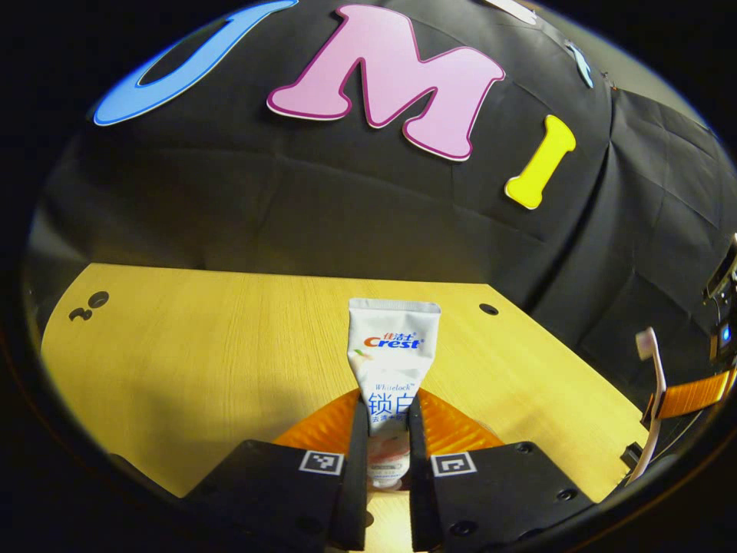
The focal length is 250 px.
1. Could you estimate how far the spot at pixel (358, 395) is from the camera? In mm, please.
124
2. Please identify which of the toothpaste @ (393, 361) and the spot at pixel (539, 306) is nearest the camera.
toothpaste @ (393, 361)
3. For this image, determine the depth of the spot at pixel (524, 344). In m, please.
0.420
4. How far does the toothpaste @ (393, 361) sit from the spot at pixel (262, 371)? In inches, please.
8.4
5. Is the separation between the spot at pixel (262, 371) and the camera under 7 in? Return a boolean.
False
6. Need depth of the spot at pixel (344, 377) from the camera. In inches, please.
11.1
